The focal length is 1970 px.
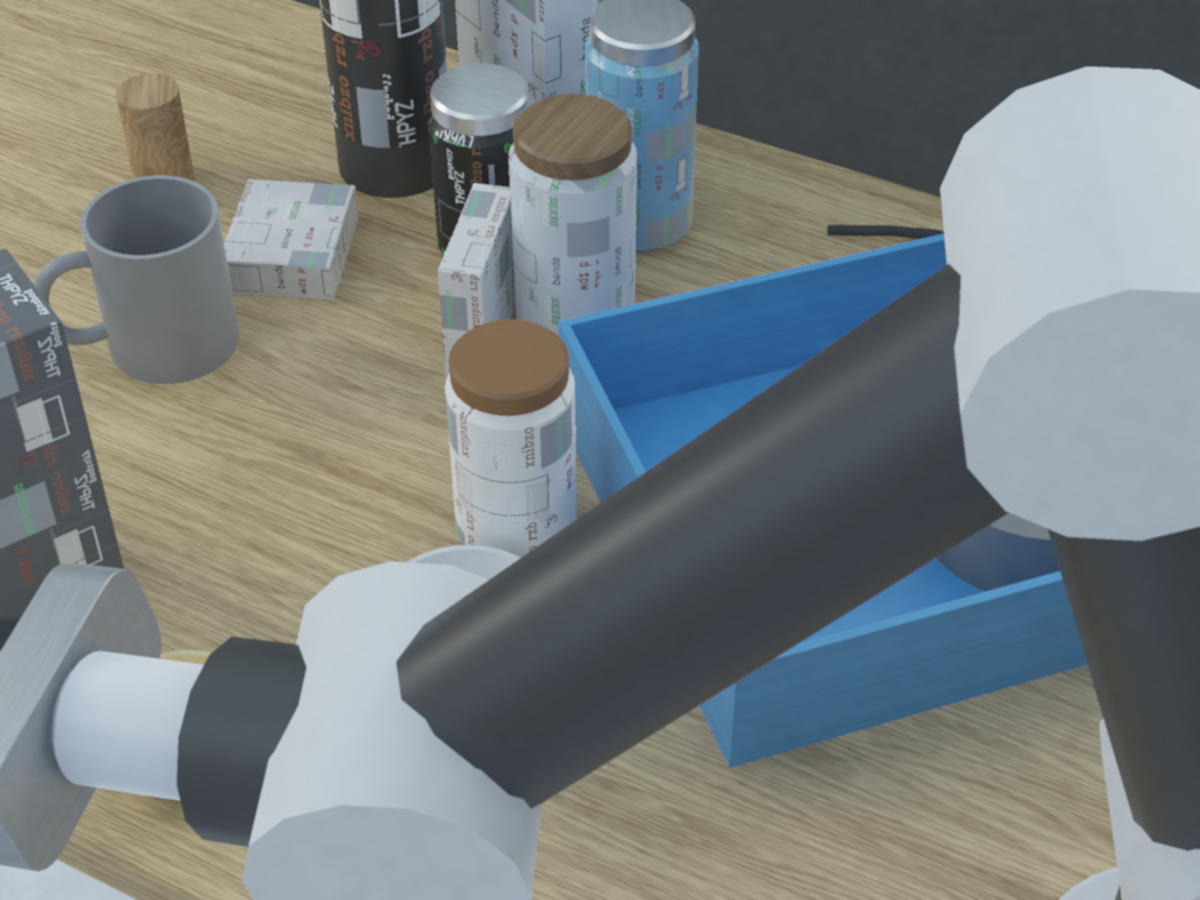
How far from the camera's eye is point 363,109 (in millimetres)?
1238

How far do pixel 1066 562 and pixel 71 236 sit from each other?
0.81 metres

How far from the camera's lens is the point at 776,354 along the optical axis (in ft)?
3.77

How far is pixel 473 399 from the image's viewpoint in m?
0.97

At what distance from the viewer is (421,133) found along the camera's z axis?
4.124ft

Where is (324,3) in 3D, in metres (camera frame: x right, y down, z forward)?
(-0.168, -0.272, 1.203)

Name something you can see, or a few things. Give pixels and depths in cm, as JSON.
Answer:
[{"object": "box", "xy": [477, 266], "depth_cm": 110.3}]

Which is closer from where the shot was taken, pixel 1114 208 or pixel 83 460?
pixel 1114 208

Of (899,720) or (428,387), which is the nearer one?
(899,720)

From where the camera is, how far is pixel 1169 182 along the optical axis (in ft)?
1.78

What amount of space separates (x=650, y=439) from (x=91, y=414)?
323 mm

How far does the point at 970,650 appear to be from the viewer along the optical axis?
958 millimetres

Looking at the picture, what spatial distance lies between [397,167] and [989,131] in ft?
2.38

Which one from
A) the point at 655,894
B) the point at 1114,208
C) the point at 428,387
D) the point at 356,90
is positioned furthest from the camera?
the point at 356,90

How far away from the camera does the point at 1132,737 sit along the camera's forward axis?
68.2 centimetres

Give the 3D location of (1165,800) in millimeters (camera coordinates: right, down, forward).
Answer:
(200, 124, 697)

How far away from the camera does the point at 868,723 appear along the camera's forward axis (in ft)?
3.19

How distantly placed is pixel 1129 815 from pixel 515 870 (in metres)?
0.26
